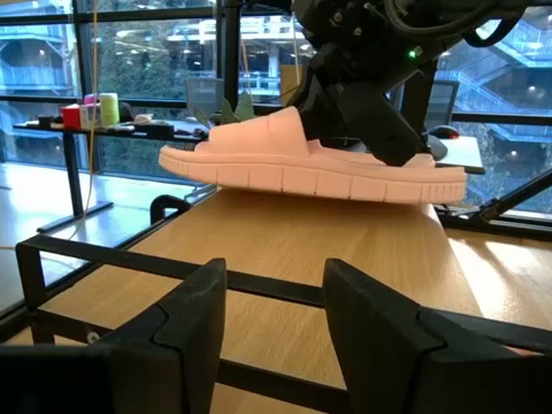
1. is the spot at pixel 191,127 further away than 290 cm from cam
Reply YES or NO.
NO
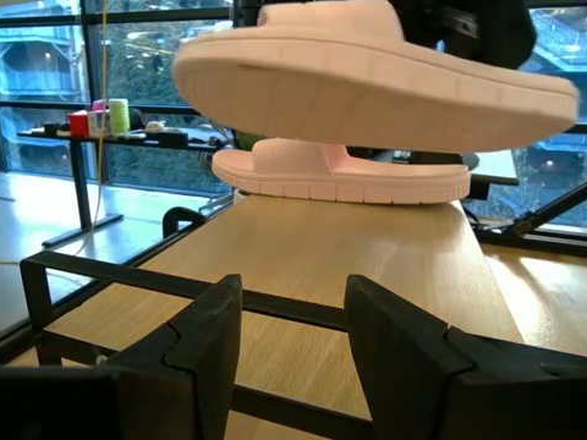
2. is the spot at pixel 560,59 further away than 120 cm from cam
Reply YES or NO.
YES
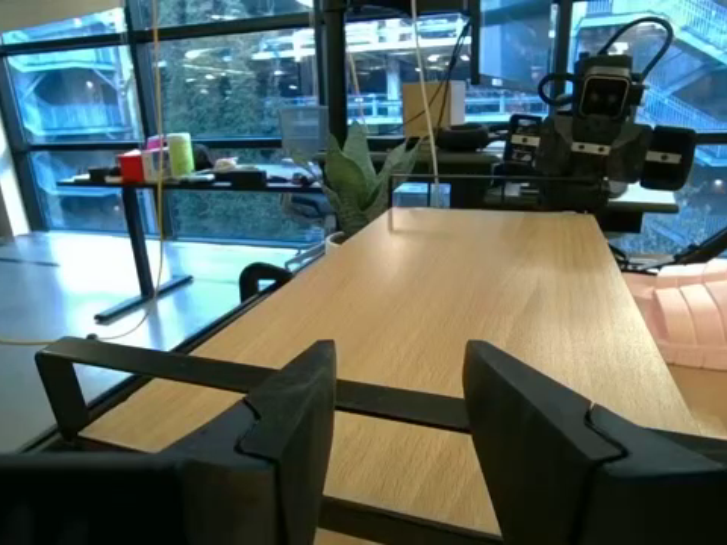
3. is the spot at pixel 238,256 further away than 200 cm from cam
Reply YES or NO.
YES
